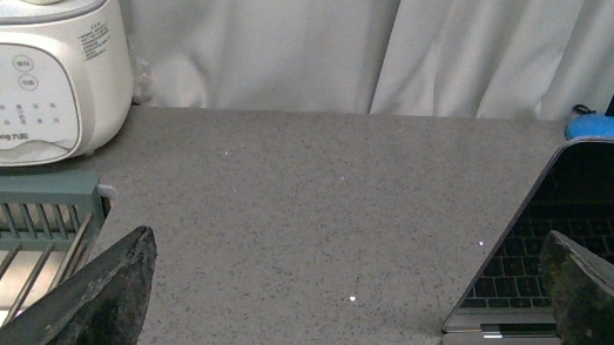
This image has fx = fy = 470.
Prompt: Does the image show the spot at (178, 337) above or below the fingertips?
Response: below

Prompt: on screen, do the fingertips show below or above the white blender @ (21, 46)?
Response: below

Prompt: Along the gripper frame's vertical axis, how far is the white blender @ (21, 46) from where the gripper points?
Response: down: 0.056 m

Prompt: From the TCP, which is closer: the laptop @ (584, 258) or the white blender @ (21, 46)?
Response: laptop

